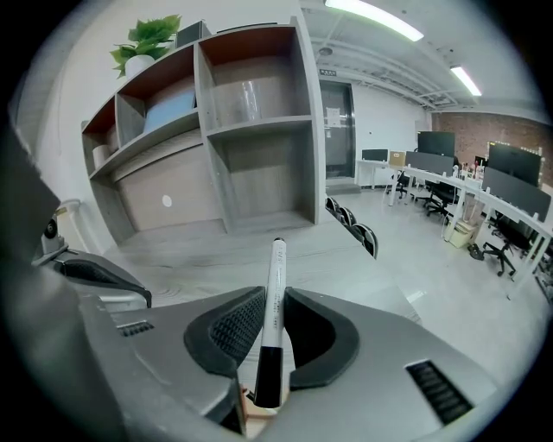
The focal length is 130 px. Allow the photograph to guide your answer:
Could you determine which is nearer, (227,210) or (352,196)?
(227,210)

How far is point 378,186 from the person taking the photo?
9.208 ft

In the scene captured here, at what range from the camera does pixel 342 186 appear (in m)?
2.774

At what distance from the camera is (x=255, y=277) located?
0.720 feet

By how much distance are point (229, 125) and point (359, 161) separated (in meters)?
3.253

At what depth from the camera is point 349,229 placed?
88.2 centimetres

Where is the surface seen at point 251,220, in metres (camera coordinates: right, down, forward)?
(-0.086, -0.001, 0.433)

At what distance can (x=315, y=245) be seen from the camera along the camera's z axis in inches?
10.99

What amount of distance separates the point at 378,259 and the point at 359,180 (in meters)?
2.500

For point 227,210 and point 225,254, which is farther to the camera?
point 227,210

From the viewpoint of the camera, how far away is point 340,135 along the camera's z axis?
2526mm

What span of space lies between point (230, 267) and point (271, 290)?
169mm

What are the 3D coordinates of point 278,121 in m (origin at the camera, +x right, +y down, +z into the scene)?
(0.004, -0.217, 0.243)

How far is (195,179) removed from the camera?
1.356 feet

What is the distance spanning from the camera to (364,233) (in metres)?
0.839

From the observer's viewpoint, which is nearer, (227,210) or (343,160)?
(227,210)

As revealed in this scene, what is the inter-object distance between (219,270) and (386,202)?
301.7cm
